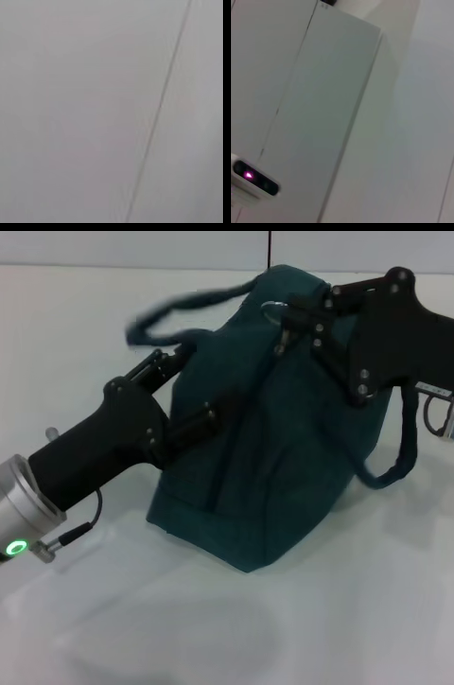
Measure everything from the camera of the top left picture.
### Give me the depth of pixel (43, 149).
524 mm

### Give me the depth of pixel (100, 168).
602 mm

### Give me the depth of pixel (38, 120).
513 mm

